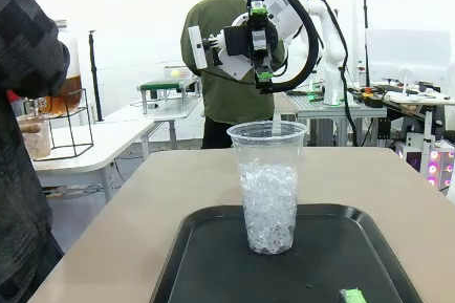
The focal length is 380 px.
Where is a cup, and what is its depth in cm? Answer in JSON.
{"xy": [269, 189], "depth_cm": 41.4}
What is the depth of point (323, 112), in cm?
216.6
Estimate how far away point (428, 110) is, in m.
2.236
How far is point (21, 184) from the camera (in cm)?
49.9
